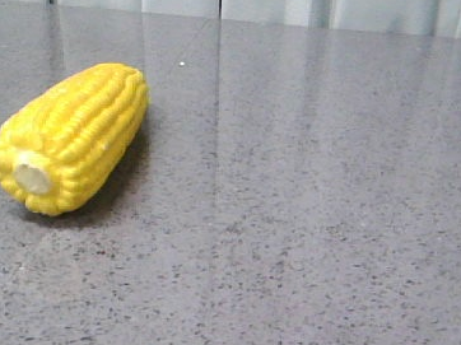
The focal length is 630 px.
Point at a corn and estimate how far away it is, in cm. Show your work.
Location: (55, 153)
Edge pixels: (39, 97), (111, 169)
Span in pixels = √((111 - 39)² + (169 - 97)²) = 102 px
Real span ≈ 4.9 cm
Distance from the camera = focal length × real span / span in pixels = 630 × 4.9 / 102 = 30.3 cm
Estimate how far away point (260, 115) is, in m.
0.45
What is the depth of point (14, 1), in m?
0.73
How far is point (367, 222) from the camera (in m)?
0.32
